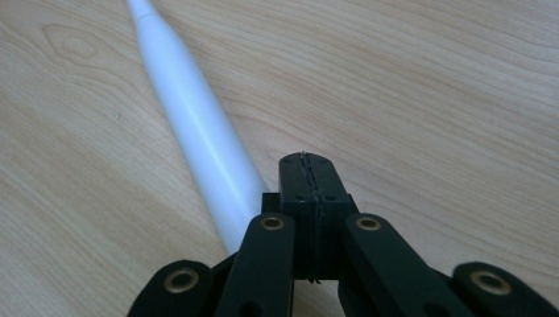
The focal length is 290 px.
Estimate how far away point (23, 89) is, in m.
0.159
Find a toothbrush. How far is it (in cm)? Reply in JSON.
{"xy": [226, 175], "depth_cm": 10.0}
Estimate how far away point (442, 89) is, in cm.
14.6
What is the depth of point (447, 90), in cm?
14.6
